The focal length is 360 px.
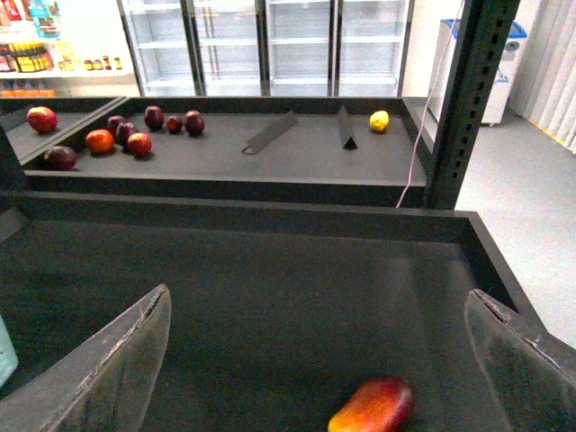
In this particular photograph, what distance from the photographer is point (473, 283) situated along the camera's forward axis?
684 mm

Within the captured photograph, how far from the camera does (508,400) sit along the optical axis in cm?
8.4

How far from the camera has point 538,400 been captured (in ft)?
0.245

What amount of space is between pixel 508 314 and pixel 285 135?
1278mm

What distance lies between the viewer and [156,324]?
88mm

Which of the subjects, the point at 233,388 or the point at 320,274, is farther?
the point at 320,274

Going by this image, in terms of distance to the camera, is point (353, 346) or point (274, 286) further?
point (274, 286)

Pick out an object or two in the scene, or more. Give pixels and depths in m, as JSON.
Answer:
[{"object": "elongated red-and-yellow fruit", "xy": [373, 408], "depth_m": 0.432}]

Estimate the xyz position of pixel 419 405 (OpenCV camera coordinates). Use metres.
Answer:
(0.177, 0.249, 0.478)

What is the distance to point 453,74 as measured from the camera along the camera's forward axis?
664 mm

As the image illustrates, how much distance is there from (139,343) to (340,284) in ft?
2.056

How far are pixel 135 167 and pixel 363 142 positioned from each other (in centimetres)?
75.3

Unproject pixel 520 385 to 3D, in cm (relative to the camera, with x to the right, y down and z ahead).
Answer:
(5.2, 3.7, 8.0)

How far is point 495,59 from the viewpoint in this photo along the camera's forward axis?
604 millimetres

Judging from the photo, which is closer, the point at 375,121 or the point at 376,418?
the point at 376,418

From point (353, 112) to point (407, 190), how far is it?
76.3 cm

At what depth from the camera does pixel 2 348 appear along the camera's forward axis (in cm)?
47.5

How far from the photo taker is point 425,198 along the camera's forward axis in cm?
81.3
